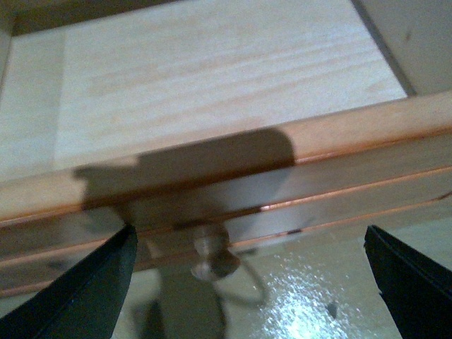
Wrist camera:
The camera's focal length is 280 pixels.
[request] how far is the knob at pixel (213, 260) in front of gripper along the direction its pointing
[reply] 1.0 centimetres
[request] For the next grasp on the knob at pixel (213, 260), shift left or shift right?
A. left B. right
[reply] A.
